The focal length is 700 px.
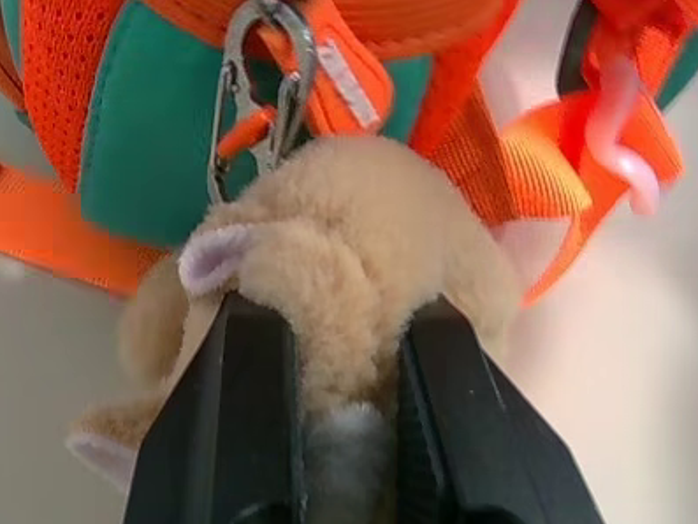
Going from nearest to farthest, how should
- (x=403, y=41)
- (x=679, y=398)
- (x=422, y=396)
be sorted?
(x=422, y=396) < (x=403, y=41) < (x=679, y=398)

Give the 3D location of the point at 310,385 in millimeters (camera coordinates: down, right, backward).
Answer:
(13, -4, -75)

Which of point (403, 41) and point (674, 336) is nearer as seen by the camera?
point (403, 41)

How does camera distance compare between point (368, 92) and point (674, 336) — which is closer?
point (368, 92)

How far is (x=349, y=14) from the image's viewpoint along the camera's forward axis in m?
0.094

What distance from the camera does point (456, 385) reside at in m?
0.071

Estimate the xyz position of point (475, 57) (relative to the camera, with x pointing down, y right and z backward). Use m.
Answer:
(-0.034, 0.021, -0.118)

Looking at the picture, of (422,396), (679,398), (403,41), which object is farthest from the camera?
(679,398)

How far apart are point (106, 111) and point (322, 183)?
0.155 feet

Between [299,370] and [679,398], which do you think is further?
[679,398]

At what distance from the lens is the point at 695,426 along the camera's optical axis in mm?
218

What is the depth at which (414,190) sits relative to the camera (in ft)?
0.301

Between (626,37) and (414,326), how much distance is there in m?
0.098

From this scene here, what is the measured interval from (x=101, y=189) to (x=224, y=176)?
27mm

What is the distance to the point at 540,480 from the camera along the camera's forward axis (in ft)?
0.217

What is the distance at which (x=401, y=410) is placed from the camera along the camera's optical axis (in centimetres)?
7.5

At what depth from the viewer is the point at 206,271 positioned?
0.281ft

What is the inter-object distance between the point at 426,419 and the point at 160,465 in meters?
0.026

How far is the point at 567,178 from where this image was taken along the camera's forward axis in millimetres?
151

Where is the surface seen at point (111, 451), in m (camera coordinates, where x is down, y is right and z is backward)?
(0.026, -0.032, -0.092)

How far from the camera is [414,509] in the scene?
0.069m
